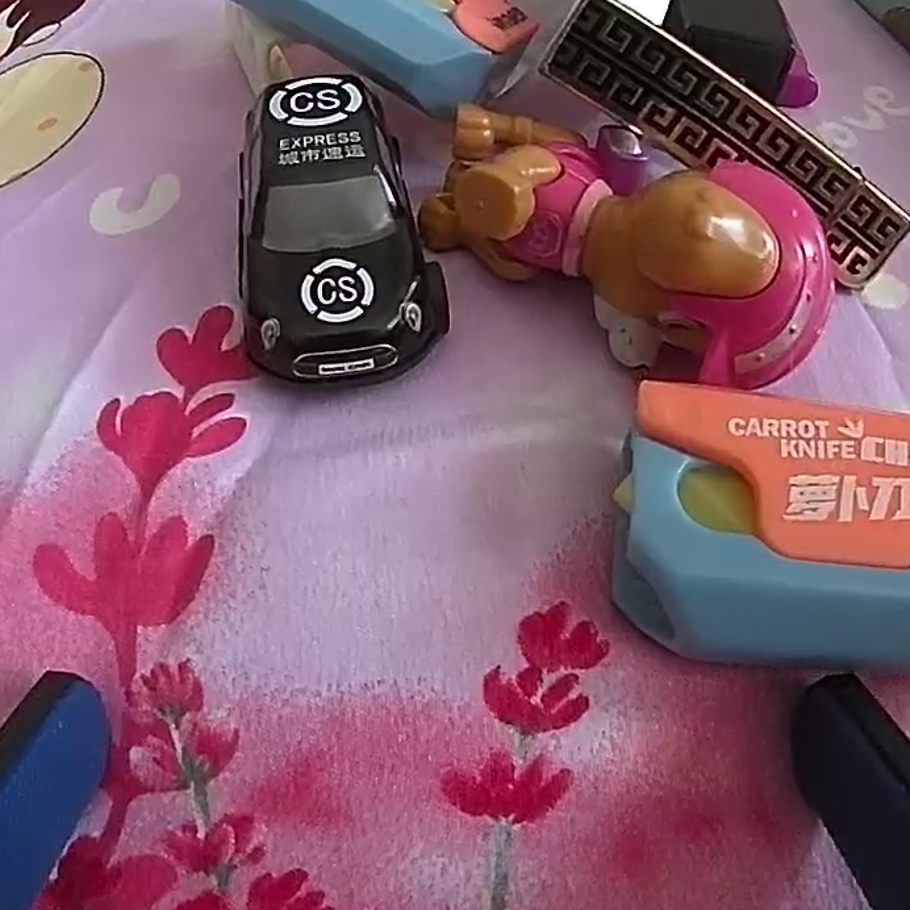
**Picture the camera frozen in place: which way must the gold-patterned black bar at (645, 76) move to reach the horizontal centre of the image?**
left

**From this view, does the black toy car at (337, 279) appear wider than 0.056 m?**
no

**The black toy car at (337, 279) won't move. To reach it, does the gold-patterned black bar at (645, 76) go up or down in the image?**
down

